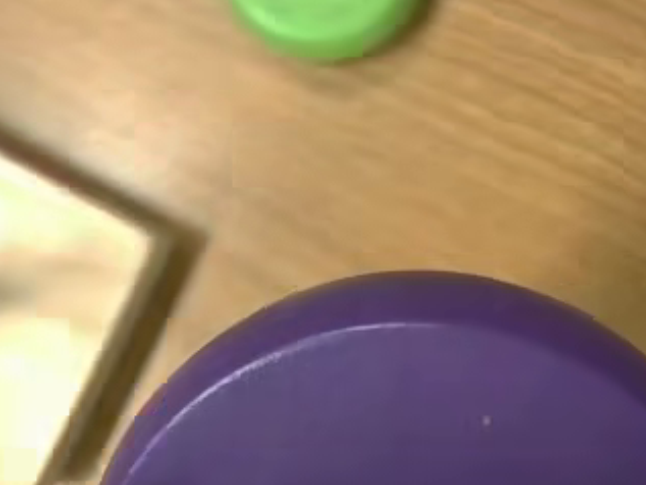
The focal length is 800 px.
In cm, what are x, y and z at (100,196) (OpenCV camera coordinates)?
(-6.0, -1.2, 22.7)

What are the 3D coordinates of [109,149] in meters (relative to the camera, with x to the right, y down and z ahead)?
(-0.058, -0.025, 0.226)

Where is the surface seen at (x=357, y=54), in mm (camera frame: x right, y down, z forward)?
(9, -48, 205)

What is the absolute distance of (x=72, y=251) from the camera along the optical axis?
20.8 centimetres

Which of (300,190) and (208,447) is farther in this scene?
(300,190)

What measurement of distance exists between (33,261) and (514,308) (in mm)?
160

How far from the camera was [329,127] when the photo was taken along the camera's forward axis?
0.217 meters

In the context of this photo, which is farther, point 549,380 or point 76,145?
point 76,145

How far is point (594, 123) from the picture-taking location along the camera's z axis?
206 millimetres

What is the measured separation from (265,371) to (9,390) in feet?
0.513

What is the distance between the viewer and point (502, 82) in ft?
0.686

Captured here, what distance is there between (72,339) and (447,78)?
119 millimetres

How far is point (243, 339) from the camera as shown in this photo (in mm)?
83

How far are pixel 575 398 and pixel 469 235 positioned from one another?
5.51 inches

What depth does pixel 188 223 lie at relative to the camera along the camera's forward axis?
0.224 m

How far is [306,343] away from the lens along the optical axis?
0.077m

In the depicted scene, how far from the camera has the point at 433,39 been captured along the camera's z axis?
0.211 metres

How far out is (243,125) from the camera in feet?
0.722

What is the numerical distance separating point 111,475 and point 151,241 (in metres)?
0.126

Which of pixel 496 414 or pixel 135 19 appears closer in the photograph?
pixel 496 414

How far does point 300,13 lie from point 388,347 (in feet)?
0.450
